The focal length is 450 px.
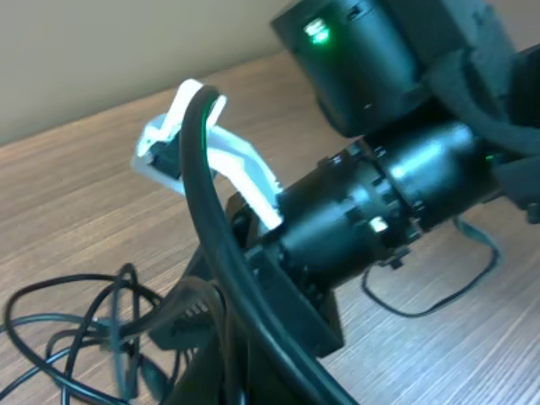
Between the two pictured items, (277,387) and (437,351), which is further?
(437,351)

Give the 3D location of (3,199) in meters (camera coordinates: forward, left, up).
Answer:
(0.460, 0.283, 0.003)

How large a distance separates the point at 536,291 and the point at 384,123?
50.8cm

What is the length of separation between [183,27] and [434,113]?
45.0 centimetres

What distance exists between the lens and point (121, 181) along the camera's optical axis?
512 mm

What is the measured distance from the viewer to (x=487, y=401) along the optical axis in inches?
19.14

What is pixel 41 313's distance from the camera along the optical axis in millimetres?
409

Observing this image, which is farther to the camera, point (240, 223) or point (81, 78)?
point (81, 78)

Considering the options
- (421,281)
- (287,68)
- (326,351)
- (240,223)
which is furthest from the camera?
(287,68)

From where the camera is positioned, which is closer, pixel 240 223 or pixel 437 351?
pixel 240 223

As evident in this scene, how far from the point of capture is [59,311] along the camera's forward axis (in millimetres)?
415

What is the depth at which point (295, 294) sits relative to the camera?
7.66 inches

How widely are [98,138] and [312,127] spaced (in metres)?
0.295

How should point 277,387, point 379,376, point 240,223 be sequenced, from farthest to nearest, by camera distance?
point 379,376
point 240,223
point 277,387

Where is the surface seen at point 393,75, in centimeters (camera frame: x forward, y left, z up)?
(18.0, -4.8, 5.0)

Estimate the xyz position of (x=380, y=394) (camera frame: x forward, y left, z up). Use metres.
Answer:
(0.458, -0.108, -0.189)

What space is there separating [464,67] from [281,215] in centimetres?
9.9

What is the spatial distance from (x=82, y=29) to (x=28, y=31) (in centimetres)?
5.9

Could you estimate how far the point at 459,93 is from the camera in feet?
0.555

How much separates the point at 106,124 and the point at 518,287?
556 mm

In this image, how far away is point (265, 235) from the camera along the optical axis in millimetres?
208

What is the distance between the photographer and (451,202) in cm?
20.5

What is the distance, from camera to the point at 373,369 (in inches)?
18.53
